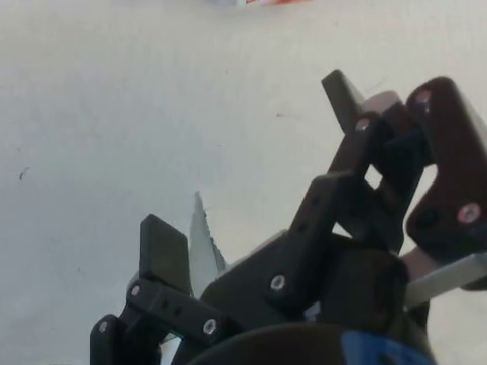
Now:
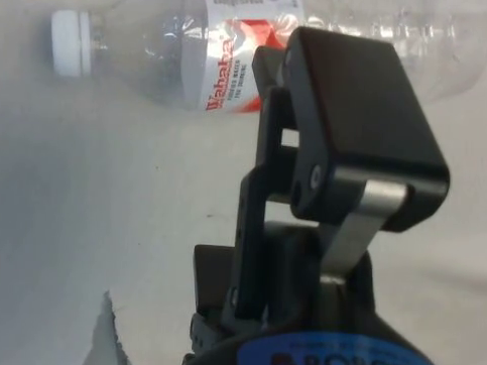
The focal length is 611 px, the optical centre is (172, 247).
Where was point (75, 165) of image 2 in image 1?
[156, 74]
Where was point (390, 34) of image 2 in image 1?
out of view
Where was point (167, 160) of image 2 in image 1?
[234, 64]
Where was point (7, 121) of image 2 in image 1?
[98, 39]
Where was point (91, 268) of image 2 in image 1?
[180, 169]
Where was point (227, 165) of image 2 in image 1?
[289, 64]
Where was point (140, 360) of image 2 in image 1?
[232, 255]
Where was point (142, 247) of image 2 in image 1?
[222, 148]
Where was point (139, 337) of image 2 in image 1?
[229, 234]
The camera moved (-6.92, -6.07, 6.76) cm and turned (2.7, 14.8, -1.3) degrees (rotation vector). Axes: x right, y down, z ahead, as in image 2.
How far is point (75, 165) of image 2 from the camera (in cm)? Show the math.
In image 1: (156, 74)
Lens distortion: small
Corrected for the turn = (156, 74) rotated by (-2.7, -14.8, 1.3) degrees = (-2, 96)
Disparity in x = -2 - 75 = -77 px
Pixels from centre = -2 - 172 = -174 px
Depth = (focal length × move right - pixels from centre × move ahead) / disparity = (611 × (-6.92) - (-174) × 6.76) / (-77) = (-4228.12 - (-1176.24)) / (-77) = -3051.88 / (-77) = 39.6 cm
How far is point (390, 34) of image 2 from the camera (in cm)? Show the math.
In image 1: out of view, so can't triangulate
Depth ≈ 37.2 cm
